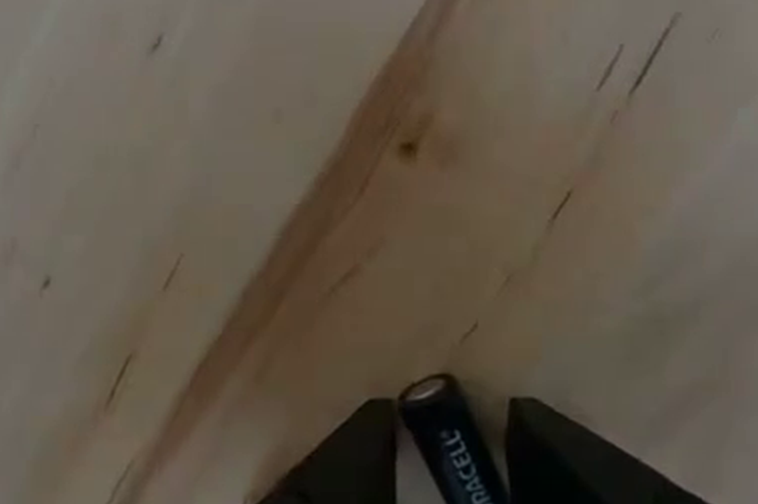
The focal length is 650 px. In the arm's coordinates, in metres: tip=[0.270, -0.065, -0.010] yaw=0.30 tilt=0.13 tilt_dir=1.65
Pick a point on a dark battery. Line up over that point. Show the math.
Dark battery: pixel (465, 499)
Going straight down, the gripper lands at: (446, 426)
Offset right in the image ≈ 0.002 m
Offset up in the image ≈ -0.007 m
Image right, in the arm's axes = (cos(yaw), sin(yaw)) = (cos(0.30), sin(0.30)) = (0.955, 0.296)
Image up, in the arm's axes = (-sin(yaw), cos(yaw)) = (-0.296, 0.955)
Move = offset right × image right + offset up × image up = 0.002 × (0.955, 0.296) + (-0.007) × (-0.296, 0.955) = (0.004, -0.006) m
New position = tip + move = (0.270, -0.065) + (0.004, -0.006) = (0.274, -0.071) m
Distance to move = √(0.004² + (-0.006)²) = 0.007 m
Already lined up (within 0.02 m)? 0.007 < 0.02, so yes
